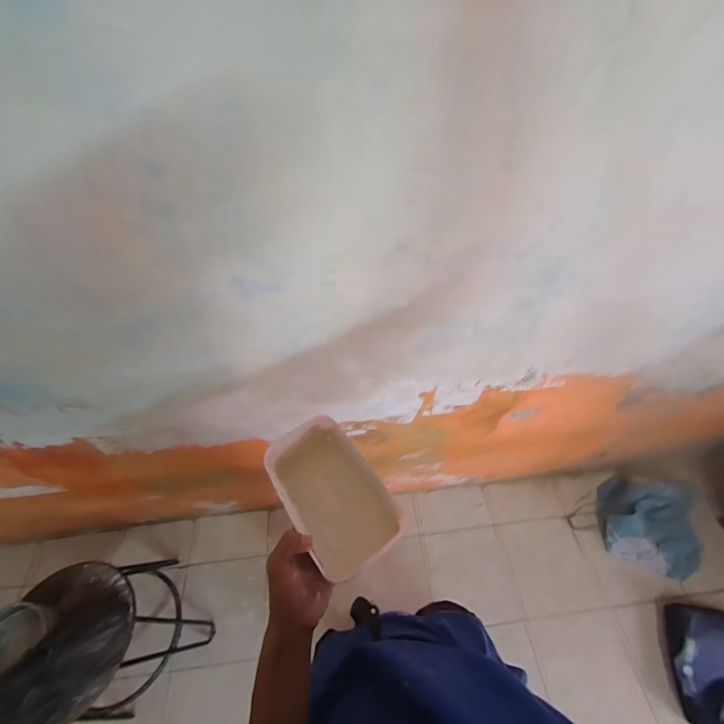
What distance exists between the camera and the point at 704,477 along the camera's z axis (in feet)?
4.618

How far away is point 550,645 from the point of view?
116.1cm

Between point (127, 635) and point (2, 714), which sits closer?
point (2, 714)

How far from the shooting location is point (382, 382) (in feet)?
2.176

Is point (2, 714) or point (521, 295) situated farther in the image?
point (2, 714)

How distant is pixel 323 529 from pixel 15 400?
24.24 inches

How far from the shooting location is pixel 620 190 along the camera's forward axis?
37.5 cm

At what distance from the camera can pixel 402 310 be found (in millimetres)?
503

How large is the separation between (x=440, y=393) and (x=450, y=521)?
0.864 m

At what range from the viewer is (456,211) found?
381 millimetres

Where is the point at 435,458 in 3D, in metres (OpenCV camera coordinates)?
(0.249, 0.326, 1.134)

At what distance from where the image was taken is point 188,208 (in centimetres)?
35.0

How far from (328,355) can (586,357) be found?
20.80 inches

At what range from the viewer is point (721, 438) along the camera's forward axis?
1298mm

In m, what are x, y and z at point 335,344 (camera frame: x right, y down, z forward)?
(-0.044, -0.030, 0.560)

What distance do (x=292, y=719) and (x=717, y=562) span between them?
5.862 ft

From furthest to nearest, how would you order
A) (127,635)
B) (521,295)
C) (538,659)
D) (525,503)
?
(525,503) → (538,659) → (127,635) → (521,295)

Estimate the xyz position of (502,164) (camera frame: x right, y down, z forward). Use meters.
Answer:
(0.147, -0.206, 0.348)

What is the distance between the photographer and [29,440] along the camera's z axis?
2.379 feet

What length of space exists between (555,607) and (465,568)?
1.061 ft

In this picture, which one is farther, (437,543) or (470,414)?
(437,543)

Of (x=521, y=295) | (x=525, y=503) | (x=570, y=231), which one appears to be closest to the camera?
(x=570, y=231)

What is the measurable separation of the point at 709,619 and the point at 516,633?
0.706 metres
